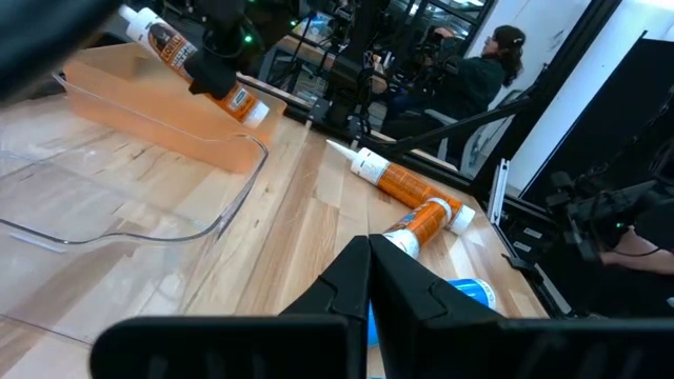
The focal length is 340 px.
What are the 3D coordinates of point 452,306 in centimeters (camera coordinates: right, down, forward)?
(2.0, 2.1, 6.2)

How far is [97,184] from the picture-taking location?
1.103 ft

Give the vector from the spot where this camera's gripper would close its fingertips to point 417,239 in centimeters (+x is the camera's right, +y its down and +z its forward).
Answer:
(8.8, 4.0, 32.2)

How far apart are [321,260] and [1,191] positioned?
0.960ft

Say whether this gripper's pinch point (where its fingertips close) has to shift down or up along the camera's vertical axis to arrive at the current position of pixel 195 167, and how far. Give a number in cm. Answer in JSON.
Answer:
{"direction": "up", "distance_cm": 5.1}

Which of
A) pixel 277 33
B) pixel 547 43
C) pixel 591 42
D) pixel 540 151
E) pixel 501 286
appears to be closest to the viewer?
pixel 277 33

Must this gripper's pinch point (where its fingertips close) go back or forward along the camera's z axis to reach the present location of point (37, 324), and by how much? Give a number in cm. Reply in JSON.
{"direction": "forward", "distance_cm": 10.3}

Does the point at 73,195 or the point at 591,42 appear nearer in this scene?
the point at 73,195

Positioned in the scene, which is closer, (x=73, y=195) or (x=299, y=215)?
(x=73, y=195)

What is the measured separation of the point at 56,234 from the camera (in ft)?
0.888

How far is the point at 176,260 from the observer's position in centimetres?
29.9

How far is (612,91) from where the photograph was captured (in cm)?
250.4

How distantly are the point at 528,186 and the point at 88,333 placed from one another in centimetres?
333.9

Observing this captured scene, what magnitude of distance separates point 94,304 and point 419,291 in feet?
0.854

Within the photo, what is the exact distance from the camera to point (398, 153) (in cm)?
79.7

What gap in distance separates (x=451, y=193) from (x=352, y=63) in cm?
36.2

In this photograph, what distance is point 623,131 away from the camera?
2.296 metres

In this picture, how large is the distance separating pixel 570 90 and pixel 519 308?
3.314 meters

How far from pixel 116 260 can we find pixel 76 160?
0.153m

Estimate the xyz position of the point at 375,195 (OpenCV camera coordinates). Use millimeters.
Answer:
(61, 5, 591)

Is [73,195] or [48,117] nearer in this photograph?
[73,195]

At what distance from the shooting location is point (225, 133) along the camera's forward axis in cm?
46.5

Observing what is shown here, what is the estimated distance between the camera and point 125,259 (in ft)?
0.912

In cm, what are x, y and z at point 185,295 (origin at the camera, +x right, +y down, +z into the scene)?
(-12.4, 8.3, 27.4)

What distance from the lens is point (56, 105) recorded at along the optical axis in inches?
16.60

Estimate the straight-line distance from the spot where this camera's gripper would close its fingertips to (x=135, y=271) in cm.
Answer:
24.4

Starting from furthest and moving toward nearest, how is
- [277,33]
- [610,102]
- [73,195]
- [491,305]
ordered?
[610,102], [277,33], [491,305], [73,195]
